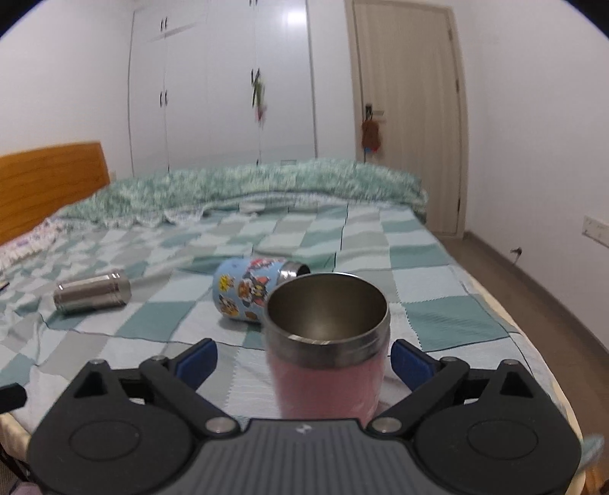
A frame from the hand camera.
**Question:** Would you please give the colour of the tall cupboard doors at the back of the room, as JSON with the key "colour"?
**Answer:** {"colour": "white"}

**Question:** Guess how far the pink cup at (x=327, y=350) is from the lens. I need it in cm.
**Answer:** 12.8

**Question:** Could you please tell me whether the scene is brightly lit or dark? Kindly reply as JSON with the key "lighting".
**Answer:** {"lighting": "brightly lit"}

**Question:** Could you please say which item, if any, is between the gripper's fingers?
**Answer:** A pink cup with a metallic rim

**Question:** Is the spot at (x=480, y=353) out past 16 cm from the camera?
**Answer:** yes

**Question:** Which lies at a shorter distance from the camera: the spot at (x=343, y=168) or the spot at (x=83, y=255)?
**Answer:** spot at (x=83, y=255)

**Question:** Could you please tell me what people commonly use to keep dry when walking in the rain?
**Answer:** An umbrella or a raincoat

